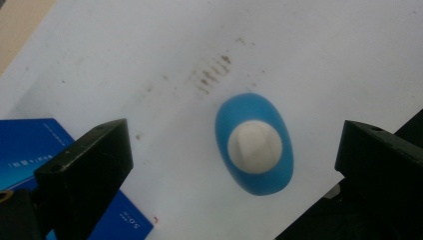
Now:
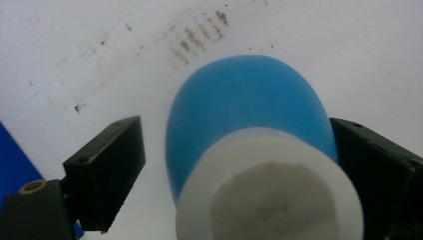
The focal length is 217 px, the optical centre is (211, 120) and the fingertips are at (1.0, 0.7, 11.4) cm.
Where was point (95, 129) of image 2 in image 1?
[151, 150]
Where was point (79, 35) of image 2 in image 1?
[133, 88]
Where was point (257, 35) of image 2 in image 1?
[252, 66]
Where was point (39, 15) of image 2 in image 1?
[107, 80]
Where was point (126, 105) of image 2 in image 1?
[171, 129]
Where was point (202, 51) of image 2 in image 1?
[216, 83]
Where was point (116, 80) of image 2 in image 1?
[161, 113]
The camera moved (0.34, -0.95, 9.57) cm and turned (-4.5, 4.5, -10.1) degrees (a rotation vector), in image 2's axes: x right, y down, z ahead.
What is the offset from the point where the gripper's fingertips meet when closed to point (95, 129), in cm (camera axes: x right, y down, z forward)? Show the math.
In image 1: (151, 150)
Lens distortion: small
Corrected for the turn = (151, 150) rotated by (4.5, -4.5, 10.1) degrees = (130, 121)
Disparity in x = 130 - 95 = 35 px
Pixels from centre = 130 - 211 = -81 px
Depth = (focal length * move right - pixels from centre * move ahead) / disparity = (217 * 0.34 - (-81) * 9.57) / 35 = (73.78 - (-775.17)) / 35 = 848.95 / 35 = 24.3 cm
Right of the camera = (x - centre x) * depth / focal length = (95 - 211) * 24.3 / 217 = -13.0 cm
Down from the camera = (y - centre y) * depth / focal length = (129 - 120) * 24.3 / 217 = 1.0 cm
From the fingertips = (right, down, depth) - fingertips = (-13.0, 1.0, 24.3) - (1.0, 0.7, 11.4) = (-14.0, 0.3, 12.9) cm
Between the fingers? no
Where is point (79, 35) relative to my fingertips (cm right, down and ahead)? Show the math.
In image 1: (133, 88)
Lens distortion: small
Corrected for the turn = (133, 88) rotated by (4.5, -4.5, 10.1) degrees = (120, 54)
Disparity in x = 120 - 79 = 41 px
Pixels from centre = 120 - 211 = -91 px
Depth = (focal length * move right - pixels from centre * move ahead) / disparity = (217 * 0.34 - (-91) * 9.57) / 41 = (73.78 - (-870.87)) / 41 = 944.65 / 41 = 23.0 cm
Right of the camera ≈ -14.2 cm
Down from the camera ≈ -9.1 cm
From the fingertips = (right, down, depth) - fingertips = (-14.2, -9.1, 23.0) - (1.0, 0.7, 11.4) = (-15.2, -9.8, 11.6) cm
Between the fingers? no
